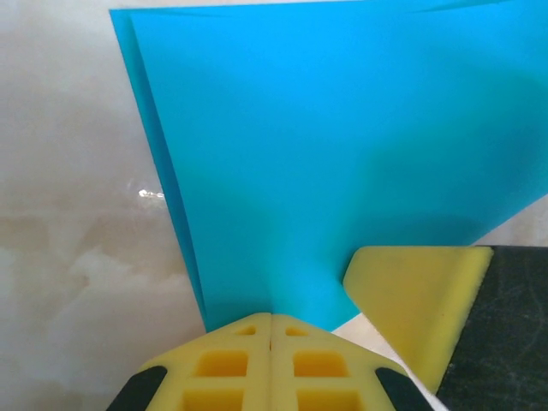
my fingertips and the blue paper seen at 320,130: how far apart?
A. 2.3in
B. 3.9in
A. 2.3in
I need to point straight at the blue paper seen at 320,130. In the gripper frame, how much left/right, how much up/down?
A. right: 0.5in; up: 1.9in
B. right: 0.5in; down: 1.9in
A. right: 0.5in; up: 1.9in
